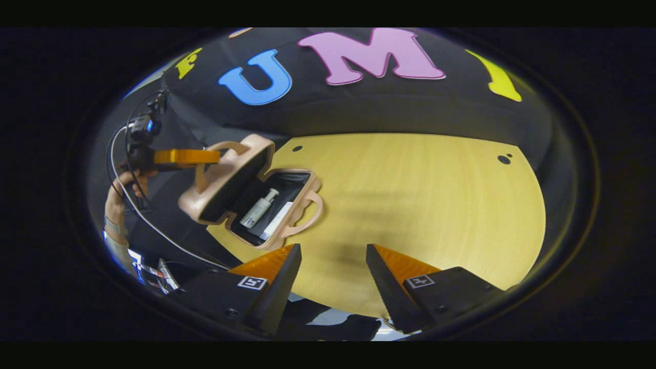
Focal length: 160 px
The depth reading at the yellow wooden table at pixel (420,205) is 32.7cm.
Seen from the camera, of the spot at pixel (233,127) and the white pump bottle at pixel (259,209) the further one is the spot at pixel (233,127).
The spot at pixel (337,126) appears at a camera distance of 59.5cm.
